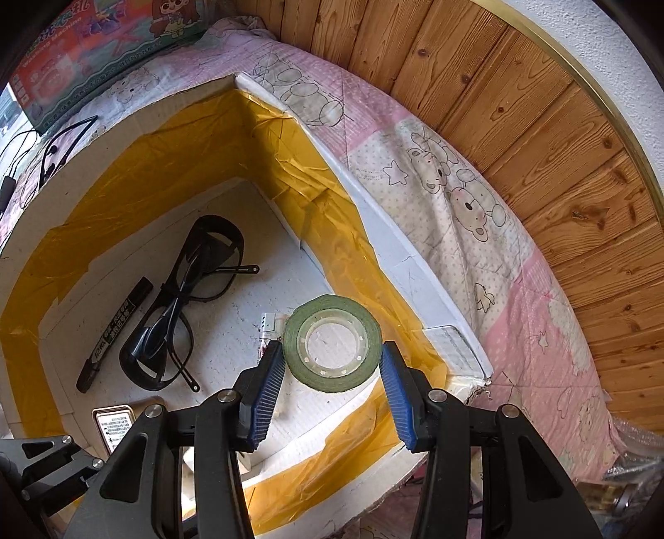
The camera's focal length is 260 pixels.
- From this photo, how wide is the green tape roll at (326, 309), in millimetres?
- 47 millimetres
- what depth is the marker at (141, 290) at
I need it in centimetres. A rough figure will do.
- 17 centimetres
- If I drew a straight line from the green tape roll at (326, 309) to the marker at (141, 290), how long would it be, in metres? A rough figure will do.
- 0.16 metres
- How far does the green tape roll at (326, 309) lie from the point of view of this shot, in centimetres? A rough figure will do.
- 12 centimetres
